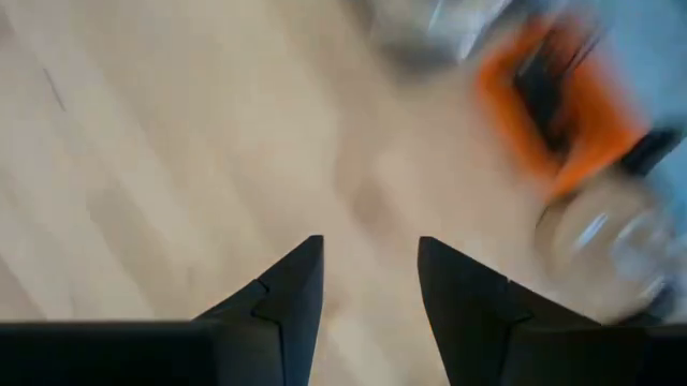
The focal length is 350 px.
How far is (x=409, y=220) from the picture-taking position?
399 mm

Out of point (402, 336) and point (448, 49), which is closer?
point (448, 49)

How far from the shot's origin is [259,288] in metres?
0.069

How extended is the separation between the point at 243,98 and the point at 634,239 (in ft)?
1.476

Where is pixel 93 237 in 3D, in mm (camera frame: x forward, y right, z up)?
(375, -269, -50)

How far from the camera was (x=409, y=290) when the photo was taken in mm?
396

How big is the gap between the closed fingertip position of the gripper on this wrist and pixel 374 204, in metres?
0.289

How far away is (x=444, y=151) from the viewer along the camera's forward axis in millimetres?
404

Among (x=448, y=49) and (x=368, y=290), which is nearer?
(x=448, y=49)

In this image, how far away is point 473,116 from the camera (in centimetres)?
40.7

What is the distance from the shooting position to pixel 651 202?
385 millimetres

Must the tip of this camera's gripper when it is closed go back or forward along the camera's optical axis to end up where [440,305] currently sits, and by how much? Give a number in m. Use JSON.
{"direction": "back", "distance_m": 0.021}

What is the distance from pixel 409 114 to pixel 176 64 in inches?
10.56

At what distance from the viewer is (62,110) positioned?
37.7 centimetres

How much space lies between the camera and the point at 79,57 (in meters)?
0.380

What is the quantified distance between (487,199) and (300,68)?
26.5cm

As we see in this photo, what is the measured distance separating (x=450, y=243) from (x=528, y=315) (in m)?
0.355

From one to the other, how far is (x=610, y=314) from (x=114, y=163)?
56.4cm

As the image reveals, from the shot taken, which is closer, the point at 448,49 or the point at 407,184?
the point at 448,49

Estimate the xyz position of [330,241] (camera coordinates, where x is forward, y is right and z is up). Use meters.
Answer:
(0.392, -0.013, -0.057)

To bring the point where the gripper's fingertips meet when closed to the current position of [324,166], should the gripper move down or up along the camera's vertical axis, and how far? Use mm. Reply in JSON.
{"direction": "up", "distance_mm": 46}

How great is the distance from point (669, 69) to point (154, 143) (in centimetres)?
60.5

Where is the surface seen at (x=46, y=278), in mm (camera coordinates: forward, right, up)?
(370, -316, -94)

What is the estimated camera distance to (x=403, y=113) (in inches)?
15.82

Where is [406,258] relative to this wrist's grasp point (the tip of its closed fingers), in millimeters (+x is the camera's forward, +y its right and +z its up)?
(288, 63, -59)
